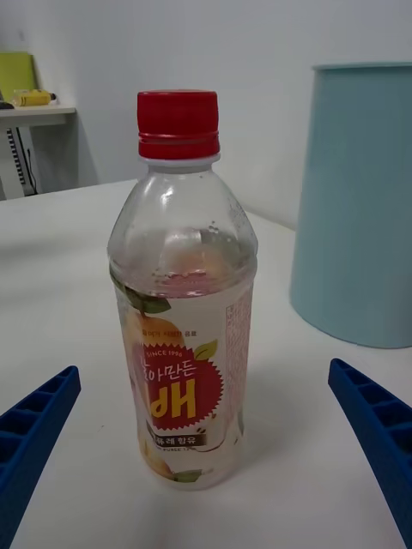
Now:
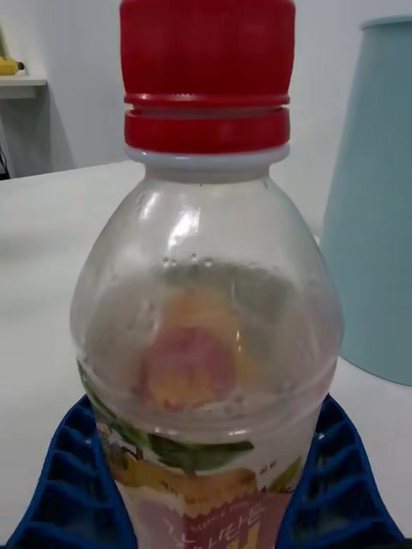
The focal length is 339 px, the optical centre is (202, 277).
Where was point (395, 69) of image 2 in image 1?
[333, 100]
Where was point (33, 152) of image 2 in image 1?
[61, 172]
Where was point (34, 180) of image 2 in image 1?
[66, 194]
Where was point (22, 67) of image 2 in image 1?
[54, 97]
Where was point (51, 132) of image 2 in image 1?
[78, 154]
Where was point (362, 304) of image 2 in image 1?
[327, 279]
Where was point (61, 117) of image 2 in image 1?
[88, 140]
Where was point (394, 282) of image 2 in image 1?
[348, 259]
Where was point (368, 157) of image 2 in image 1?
[323, 163]
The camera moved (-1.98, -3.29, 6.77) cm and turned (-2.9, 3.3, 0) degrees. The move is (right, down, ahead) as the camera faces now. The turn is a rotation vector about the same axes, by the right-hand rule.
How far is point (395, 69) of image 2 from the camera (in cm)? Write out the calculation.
In image 1: (333, 100)
Lens distortion: small
Corrected for the turn = (333, 100) rotated by (2.9, -3.3, 0) degrees = (314, 82)
Shift in x = 314 - 395 = -81 px
Pixels from centre = 314 - 202 = 112 px
Depth = (focal length × move right - pixels from centre × move ahead) / shift = (339 × (-1.98) - 112 × 6.77) / (-81) = (-671.22 - 758.24) / (-81) = -1429.46 / (-81) = 17.6 cm
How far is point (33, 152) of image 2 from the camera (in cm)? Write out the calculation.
In image 1: (61, 172)
Lens distortion: small
Corrected for the turn = (61, 172) rotated by (2.9, -3.3, 0) degrees = (35, 150)
Shift in x = 35 - 33 = 2 px, too small to triangulate
Depth by eye ≈ 174.9 cm
